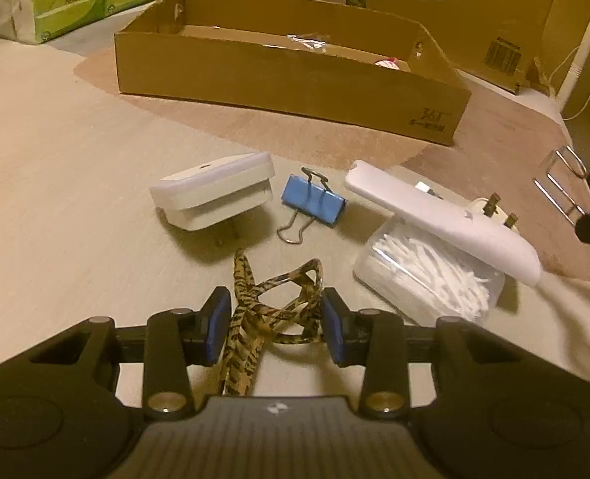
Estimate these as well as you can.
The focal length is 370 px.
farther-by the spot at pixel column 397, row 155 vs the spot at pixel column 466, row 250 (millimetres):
115
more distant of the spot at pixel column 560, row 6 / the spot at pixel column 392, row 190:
spot at pixel column 560, row 6
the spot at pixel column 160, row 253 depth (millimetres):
215
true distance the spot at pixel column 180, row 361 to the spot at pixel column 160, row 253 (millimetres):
150
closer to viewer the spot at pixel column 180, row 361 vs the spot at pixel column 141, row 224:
spot at pixel column 180, row 361
